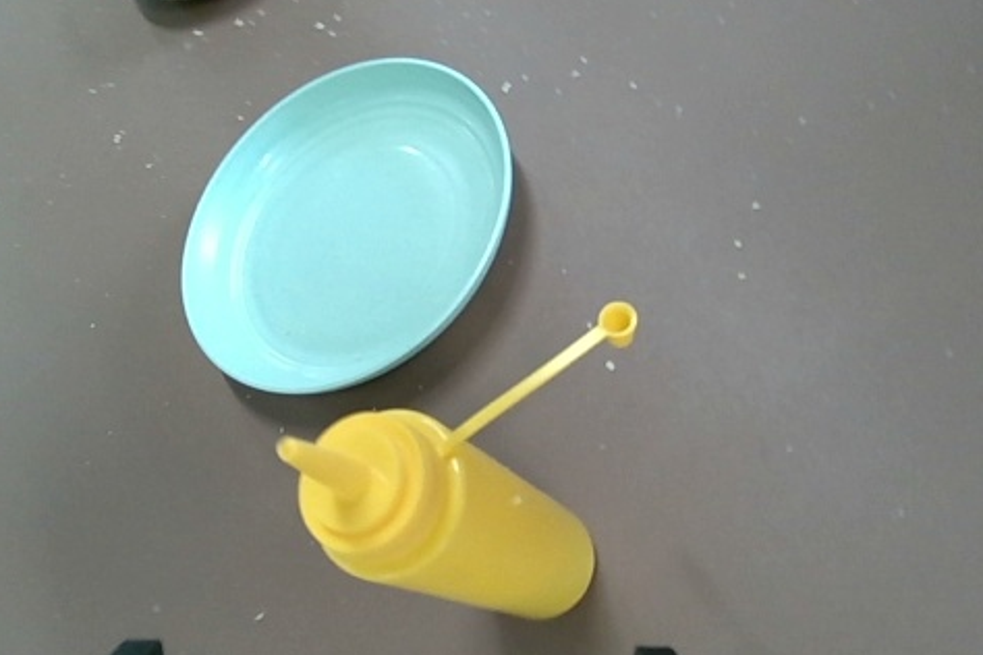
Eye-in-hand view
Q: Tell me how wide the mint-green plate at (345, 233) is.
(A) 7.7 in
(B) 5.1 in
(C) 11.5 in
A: A
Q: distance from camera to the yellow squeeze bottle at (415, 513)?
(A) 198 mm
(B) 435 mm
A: A
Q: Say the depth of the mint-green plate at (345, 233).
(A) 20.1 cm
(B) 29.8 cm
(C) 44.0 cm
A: C
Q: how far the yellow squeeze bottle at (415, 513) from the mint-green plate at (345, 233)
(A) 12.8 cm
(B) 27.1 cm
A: B
